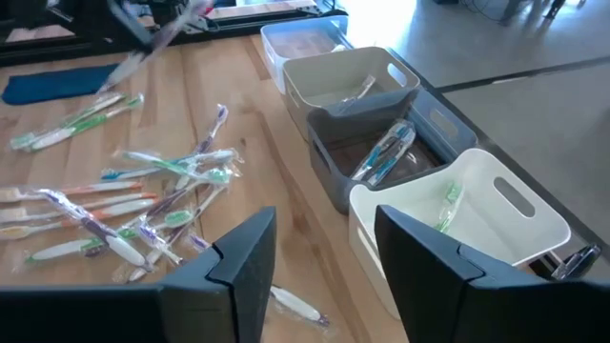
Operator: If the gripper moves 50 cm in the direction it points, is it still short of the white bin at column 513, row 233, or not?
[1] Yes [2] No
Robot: [2] No
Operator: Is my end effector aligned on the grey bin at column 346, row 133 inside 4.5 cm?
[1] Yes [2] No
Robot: [2] No
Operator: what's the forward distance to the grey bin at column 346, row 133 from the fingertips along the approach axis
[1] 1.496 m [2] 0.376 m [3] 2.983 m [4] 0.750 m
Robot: [2] 0.376 m
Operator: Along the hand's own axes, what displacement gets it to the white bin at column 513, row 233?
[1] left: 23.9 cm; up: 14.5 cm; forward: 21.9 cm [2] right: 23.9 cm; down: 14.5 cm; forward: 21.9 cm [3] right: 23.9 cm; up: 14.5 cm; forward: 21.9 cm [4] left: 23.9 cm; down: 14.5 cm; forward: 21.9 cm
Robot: [2] right: 23.9 cm; down: 14.5 cm; forward: 21.9 cm
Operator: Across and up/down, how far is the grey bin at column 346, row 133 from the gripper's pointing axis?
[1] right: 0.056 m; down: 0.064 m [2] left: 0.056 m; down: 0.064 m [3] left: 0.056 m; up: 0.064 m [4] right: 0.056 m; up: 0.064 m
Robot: [1] right: 0.056 m; down: 0.064 m
